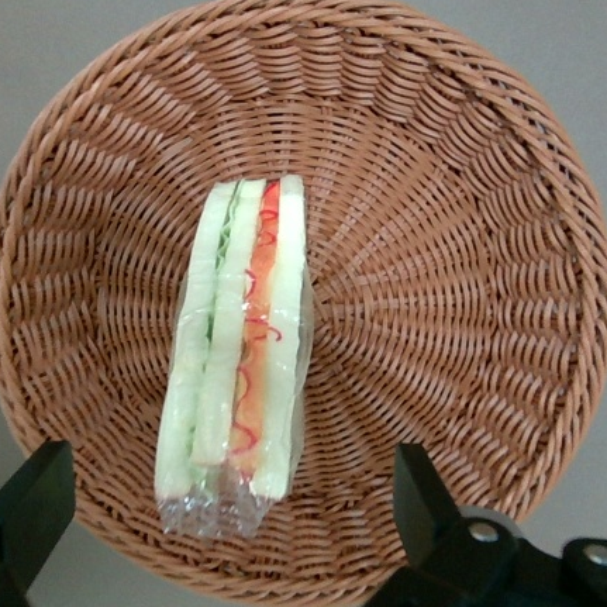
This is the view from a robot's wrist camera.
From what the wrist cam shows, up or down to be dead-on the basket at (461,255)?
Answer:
In the picture, up.
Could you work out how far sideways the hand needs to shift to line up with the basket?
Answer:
Maybe 10.7 cm right.
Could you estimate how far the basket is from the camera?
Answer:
It's about 28.1 cm away.
